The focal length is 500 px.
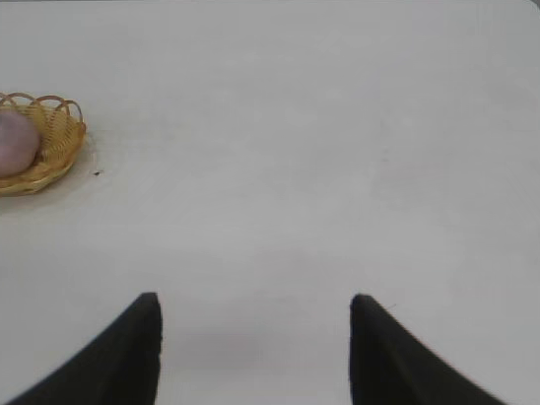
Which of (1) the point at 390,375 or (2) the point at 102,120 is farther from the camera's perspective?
(2) the point at 102,120

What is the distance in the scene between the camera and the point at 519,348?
34.6 cm

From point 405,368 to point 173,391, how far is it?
0.894 ft

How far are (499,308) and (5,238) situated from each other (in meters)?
0.385

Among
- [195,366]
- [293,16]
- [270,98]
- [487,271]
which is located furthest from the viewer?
[293,16]

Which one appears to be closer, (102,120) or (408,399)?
(408,399)

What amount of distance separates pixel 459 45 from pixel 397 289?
0.347 meters

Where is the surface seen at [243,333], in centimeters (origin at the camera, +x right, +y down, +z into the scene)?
(-1.8, 9.2, 35.5)

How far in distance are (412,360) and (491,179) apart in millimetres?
398

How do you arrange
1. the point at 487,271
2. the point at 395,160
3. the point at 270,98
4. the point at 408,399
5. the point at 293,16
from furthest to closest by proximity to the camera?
1. the point at 293,16
2. the point at 270,98
3. the point at 395,160
4. the point at 487,271
5. the point at 408,399

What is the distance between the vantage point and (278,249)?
0.402 metres

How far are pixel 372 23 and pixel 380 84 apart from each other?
12.6 cm

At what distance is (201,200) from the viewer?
17.30 inches

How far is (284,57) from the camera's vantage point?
583 mm

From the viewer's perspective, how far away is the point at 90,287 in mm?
382

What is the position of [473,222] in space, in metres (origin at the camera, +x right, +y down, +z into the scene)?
(0.165, 0.016, 0.418)

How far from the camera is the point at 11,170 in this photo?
436mm

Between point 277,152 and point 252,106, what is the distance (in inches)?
2.90

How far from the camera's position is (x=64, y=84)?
1.825 ft

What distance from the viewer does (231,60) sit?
0.581 meters

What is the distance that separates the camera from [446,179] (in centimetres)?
44.9

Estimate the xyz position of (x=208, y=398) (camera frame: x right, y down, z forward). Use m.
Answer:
(-0.040, 0.126, 0.326)
